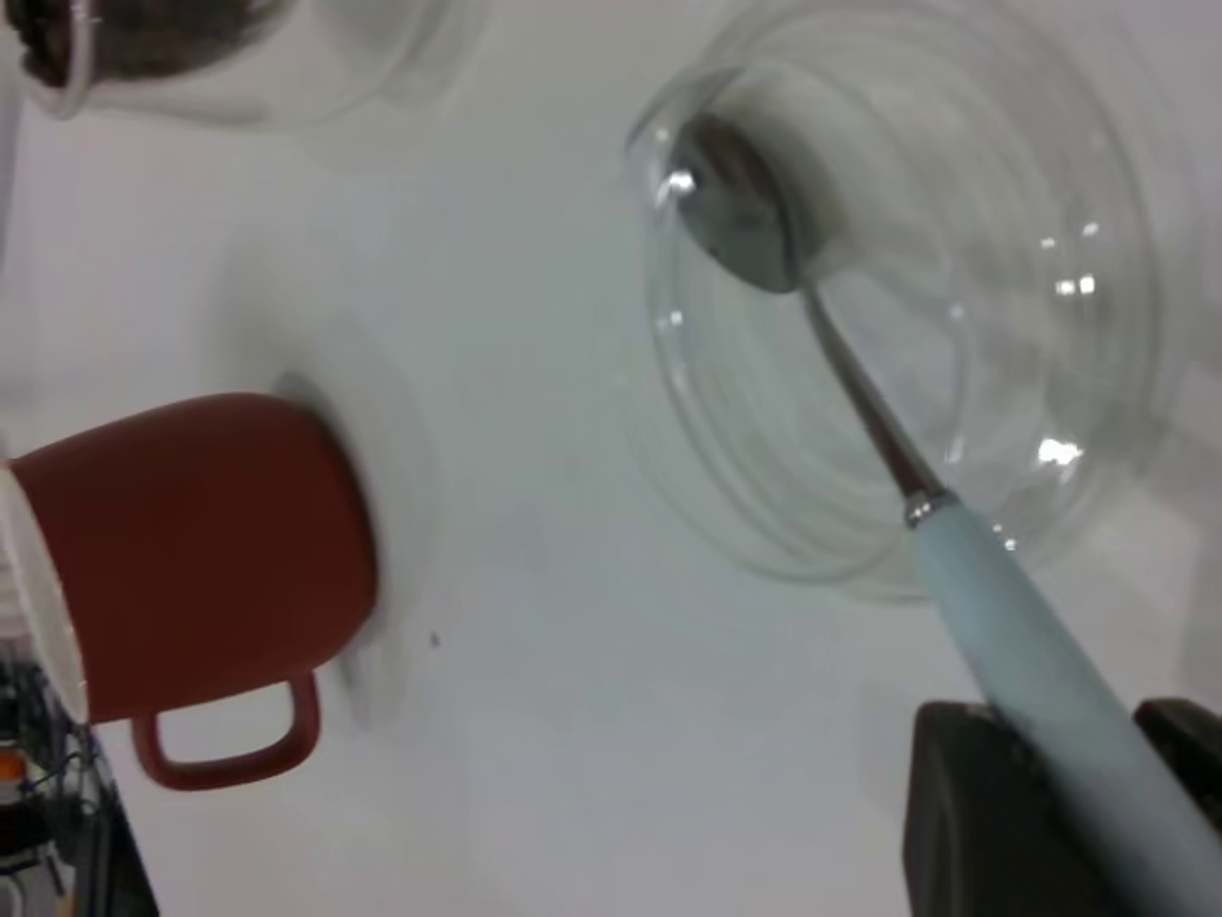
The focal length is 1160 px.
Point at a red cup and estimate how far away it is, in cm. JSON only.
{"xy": [188, 539], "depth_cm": 32.3}
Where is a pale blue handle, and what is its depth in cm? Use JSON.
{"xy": [1148, 831], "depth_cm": 10.3}
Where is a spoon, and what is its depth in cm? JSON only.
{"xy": [745, 211], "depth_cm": 18.3}
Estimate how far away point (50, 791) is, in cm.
208.0
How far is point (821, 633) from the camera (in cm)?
20.6
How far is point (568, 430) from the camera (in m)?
0.256
